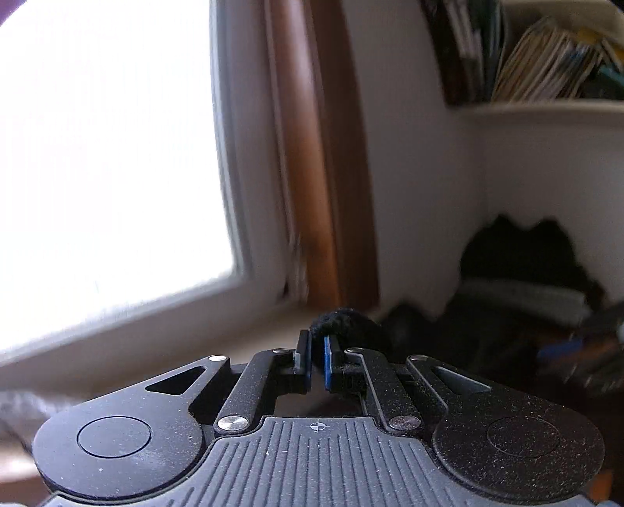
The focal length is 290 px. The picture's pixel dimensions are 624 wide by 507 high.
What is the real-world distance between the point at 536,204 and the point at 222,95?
0.830m

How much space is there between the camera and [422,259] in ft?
1.837

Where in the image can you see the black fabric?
[347,322]

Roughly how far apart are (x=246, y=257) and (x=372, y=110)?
1.043 ft

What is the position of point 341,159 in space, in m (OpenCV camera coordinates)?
(0.030, -0.142, 0.382)

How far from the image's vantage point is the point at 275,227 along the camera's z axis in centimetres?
45.2

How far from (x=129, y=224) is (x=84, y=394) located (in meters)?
0.233

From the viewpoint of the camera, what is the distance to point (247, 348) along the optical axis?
345 millimetres

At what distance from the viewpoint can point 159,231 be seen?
371 millimetres

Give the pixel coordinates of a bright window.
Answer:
(109,156)

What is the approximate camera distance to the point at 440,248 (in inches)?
23.70

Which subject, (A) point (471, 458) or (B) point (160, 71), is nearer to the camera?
(A) point (471, 458)

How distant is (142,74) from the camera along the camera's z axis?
1.019 ft

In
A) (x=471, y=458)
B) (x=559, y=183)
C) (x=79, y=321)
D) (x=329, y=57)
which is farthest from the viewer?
(x=559, y=183)

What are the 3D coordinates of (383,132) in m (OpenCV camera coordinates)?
(0.109, -0.226, 0.460)

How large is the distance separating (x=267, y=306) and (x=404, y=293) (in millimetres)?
251

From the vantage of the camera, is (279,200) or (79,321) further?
(279,200)

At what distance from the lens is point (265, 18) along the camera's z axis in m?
0.370

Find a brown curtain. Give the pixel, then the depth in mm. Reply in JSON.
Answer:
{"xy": [312, 156], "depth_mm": 378}

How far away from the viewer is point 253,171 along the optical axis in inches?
16.52
